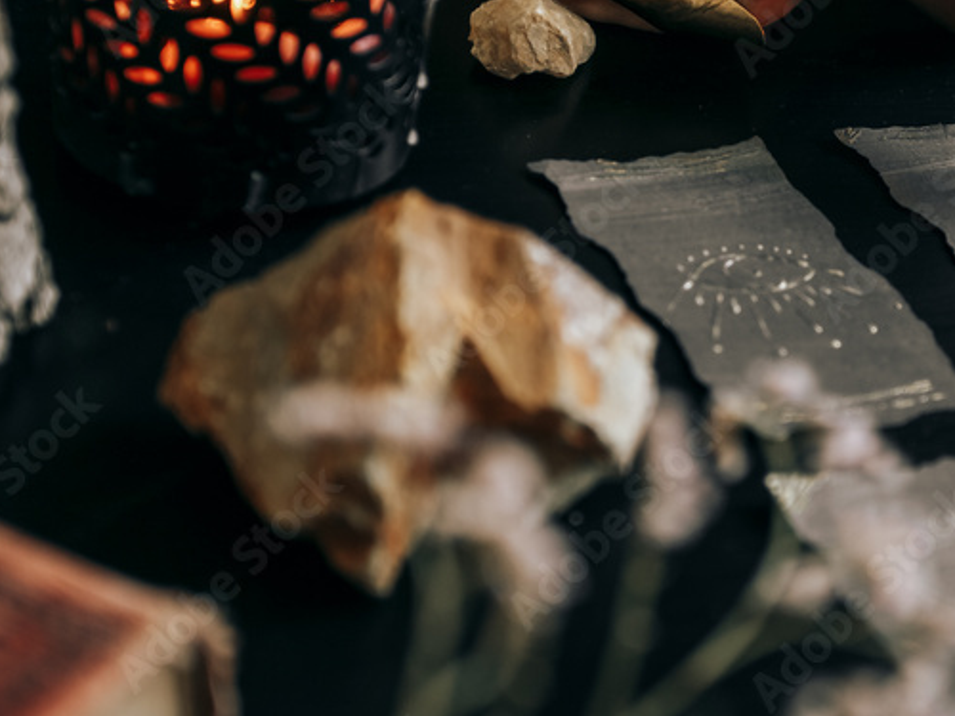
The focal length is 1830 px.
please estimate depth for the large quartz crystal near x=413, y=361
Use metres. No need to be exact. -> About 0.30 metres from the camera.
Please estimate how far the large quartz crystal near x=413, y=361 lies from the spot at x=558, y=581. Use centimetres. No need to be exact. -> They're about 5 centimetres apart.
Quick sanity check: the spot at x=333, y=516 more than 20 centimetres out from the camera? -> Yes
